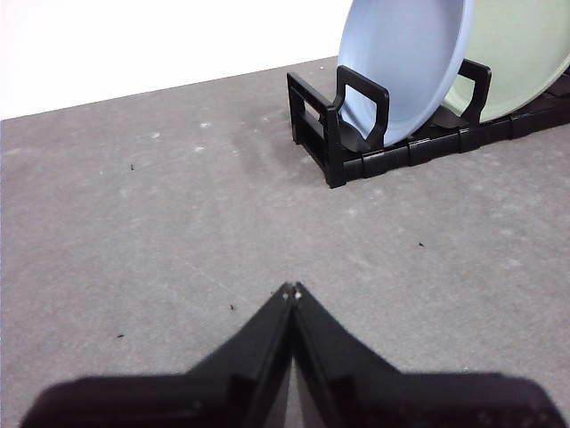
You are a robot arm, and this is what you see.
What's the distance from my viewpoint to the spot at (541, 318)? Round it. Answer: approximately 24 centimetres
Does the camera see the bare grey table at (160, 222) from a shorter distance than the spot at (296, 89)? Answer yes or no. Answer: yes
How far away from the viewer does the spot at (259, 22) sit? Round it. Answer: approximately 67 centimetres
For this image, is the spot at (107, 144) less than 30 centimetres away from the camera? Answer yes or no. Answer: no
Depth to the spot at (110, 321), please. Round it. Answer: approximately 27 centimetres
How far do you reckon the bare grey table at (160, 222) is from the spot at (110, 321)? Round it. Answer: approximately 11 centimetres
Which object, the spot at (12, 130) or the spot at (39, 239), has more distance to the camera? Answer: the spot at (12, 130)
